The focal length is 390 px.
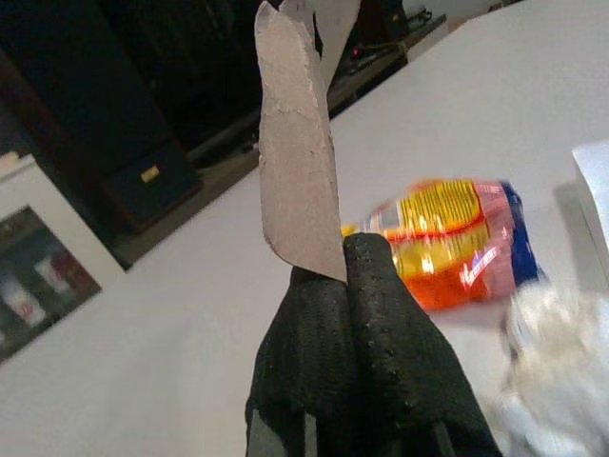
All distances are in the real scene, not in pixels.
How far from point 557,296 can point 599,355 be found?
0.123 ft

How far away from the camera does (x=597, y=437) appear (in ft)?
0.370

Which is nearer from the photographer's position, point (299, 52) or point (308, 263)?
point (308, 263)

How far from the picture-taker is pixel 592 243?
0.195 m

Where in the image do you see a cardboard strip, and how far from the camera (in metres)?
[296, 161], 0.086 metres

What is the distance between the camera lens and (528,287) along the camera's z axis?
0.167 m

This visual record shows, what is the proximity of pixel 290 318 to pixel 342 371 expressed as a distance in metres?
0.013

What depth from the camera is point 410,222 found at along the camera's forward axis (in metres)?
0.242

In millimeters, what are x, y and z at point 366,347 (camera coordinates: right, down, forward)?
(10, 18, 62)

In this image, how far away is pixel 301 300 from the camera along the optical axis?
0.070 meters

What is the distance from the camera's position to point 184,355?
0.284 metres

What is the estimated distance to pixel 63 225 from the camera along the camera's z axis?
0.822 m

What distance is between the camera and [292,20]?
114mm

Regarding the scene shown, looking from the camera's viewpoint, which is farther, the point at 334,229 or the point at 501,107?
the point at 501,107

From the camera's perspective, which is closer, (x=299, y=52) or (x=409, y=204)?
(x=299, y=52)

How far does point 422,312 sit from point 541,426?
9.8 centimetres

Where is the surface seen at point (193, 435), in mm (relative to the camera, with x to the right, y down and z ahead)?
(-61, 112, 216)

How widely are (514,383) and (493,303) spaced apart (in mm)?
51
